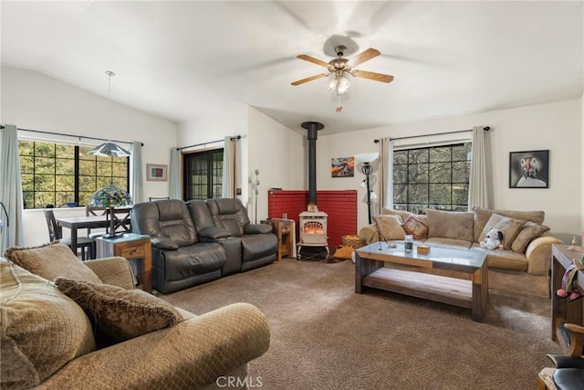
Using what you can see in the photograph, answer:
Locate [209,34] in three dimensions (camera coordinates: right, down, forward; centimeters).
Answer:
(-89, -173, 302)

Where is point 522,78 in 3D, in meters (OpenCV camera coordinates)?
(2.71, -1.37, 3.29)

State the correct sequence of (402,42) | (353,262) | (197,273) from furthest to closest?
(353,262) > (197,273) > (402,42)

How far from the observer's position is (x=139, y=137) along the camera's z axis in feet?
19.4

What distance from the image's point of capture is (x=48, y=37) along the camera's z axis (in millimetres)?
3604

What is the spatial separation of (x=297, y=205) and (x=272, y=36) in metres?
3.53

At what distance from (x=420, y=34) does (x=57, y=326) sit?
127 inches

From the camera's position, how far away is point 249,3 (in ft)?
8.28

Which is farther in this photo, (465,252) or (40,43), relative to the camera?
(40,43)

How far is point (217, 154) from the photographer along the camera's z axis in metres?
5.83

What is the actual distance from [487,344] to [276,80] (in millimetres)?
3673

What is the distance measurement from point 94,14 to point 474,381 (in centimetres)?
457

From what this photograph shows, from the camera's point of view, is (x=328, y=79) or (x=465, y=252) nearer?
(x=465, y=252)

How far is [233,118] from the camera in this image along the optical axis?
5.23 m

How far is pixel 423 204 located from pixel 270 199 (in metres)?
2.76

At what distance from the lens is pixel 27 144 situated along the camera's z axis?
4773 millimetres

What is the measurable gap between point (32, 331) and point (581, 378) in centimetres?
184

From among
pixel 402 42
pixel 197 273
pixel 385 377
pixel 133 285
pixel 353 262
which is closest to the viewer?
pixel 385 377

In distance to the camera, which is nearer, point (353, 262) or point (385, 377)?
point (385, 377)

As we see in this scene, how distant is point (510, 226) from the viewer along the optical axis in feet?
11.4

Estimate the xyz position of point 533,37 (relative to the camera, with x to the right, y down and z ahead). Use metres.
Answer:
(2.21, -1.44, 2.57)

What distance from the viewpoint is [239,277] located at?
3.70 m

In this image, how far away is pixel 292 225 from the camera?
4.84m
